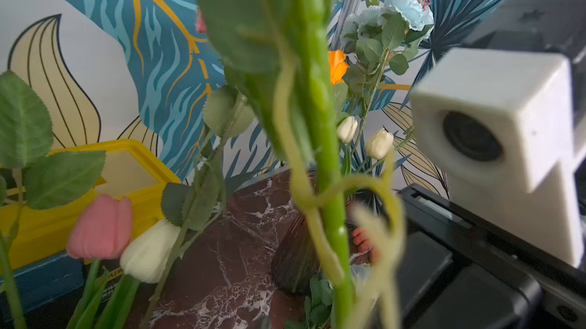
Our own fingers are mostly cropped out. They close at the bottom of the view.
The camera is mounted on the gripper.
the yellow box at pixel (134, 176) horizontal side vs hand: left
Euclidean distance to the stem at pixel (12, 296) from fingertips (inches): 8.5
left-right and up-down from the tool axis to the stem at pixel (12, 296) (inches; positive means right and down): -7.8, 2.3
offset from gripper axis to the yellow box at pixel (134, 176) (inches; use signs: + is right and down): -10.5, 3.8
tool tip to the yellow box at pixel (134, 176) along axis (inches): 11.1
